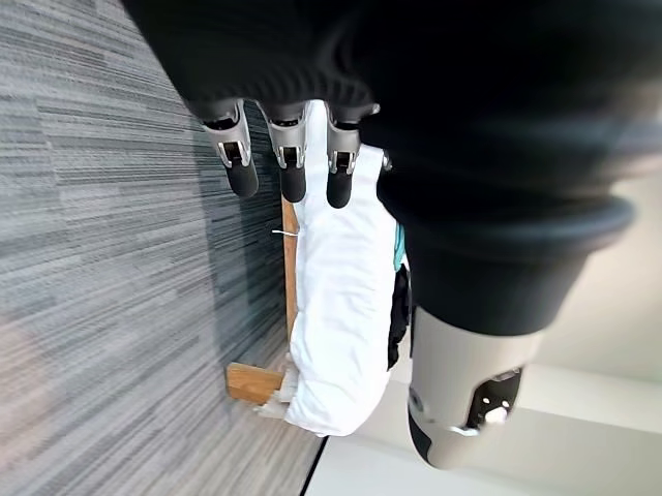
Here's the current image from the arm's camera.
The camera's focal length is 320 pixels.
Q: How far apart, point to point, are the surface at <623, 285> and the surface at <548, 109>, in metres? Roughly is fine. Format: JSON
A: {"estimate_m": 2.06}
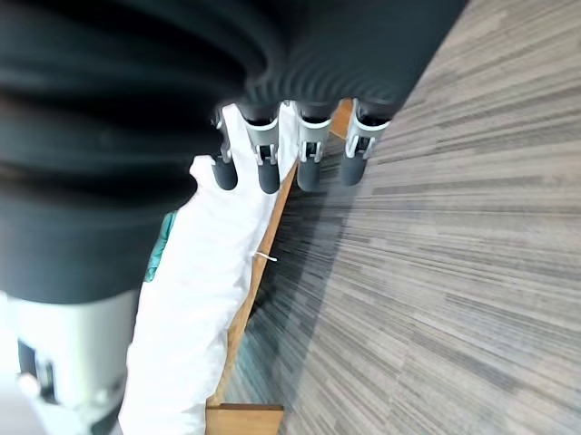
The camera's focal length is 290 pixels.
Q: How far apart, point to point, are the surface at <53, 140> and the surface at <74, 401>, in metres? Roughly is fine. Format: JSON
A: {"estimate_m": 0.10}
